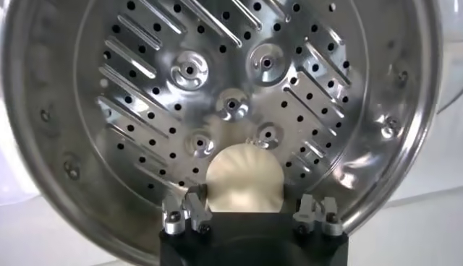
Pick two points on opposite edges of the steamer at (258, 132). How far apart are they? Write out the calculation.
Actual span ~ 29.7 cm
Endpoints: (13, 132), (427, 132)
Span in the image = 427 - 13 = 414 px
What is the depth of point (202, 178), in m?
0.263
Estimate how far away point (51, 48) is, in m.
0.163
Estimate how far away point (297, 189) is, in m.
0.281
